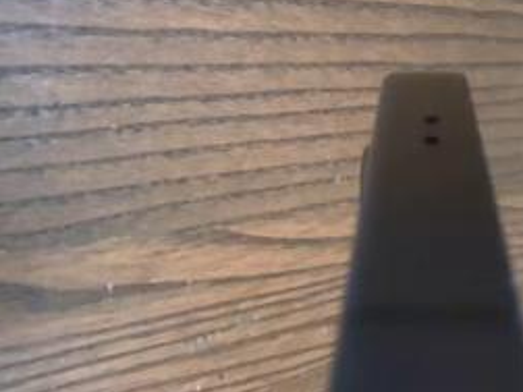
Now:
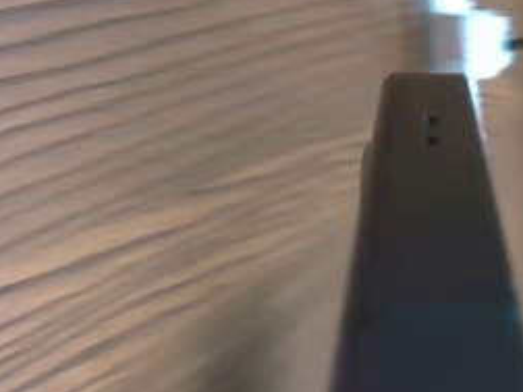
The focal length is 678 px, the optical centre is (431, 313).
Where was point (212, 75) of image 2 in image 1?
[516, 106]
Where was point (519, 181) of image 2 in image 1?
out of view
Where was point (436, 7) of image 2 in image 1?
out of view
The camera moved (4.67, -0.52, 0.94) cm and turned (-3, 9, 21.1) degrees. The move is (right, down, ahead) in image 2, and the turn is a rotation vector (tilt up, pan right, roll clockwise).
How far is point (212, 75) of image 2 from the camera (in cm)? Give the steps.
Match in image 1: (516, 106)
Lens distortion: small
Corrected for the turn = (516, 106) rotated by (3, -9, -21.1) degrees = (324, 69)
Disparity in x = 324 - 212 = 112 px
Pixels from centre = 324 - 431 = -107 px
Depth = (focal length · move right - pixels from centre · move ahead) / disparity = (678 · 4.67 - (-107) · 0.94) / 112 = (3166.26 - (-100.58)) / 112 = 3266.84 / 112 = 29.2 cm
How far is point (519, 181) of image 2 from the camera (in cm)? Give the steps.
Match in image 1: out of view, so can't triangulate
Depth ≈ 91.0 cm
